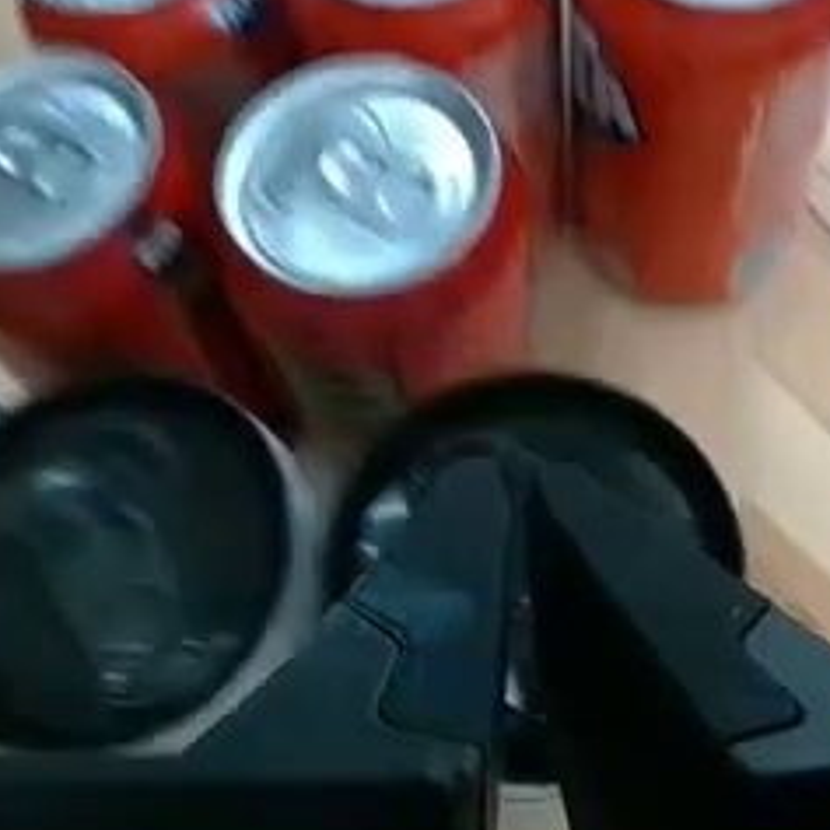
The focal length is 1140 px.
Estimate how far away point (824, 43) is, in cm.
23.9
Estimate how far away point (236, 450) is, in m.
0.159
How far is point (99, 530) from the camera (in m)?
0.156
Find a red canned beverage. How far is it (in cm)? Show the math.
Location: (369, 180)
Endpoints: (233, 289), (514, 172)
Size in the image = √((514 − 233)² + (289 − 172)²) = 304 px
Actual size ≈ 5.8 cm
Distance = focal length × actual size ÷ size in the image = 1140 × 5.8 ÷ 304 = 21.8 cm
